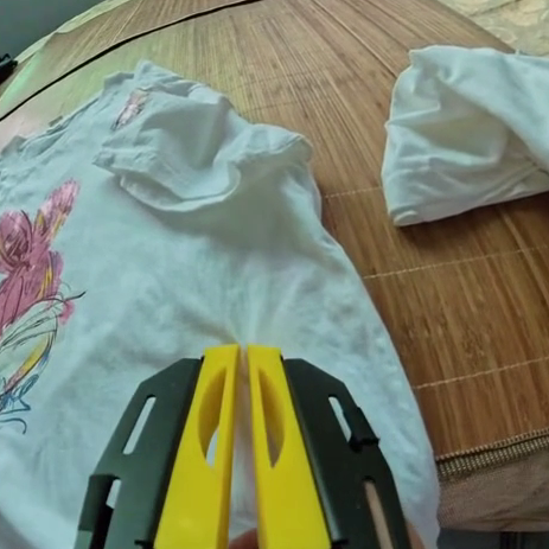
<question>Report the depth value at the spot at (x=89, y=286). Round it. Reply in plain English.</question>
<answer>23cm from the camera.</answer>
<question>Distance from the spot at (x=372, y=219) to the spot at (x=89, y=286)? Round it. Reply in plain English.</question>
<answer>Roughly 21cm.</answer>
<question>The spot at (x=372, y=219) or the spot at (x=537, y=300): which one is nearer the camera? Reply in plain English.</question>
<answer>The spot at (x=537, y=300) is the nearer one.</answer>
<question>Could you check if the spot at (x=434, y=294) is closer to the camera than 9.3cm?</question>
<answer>no</answer>
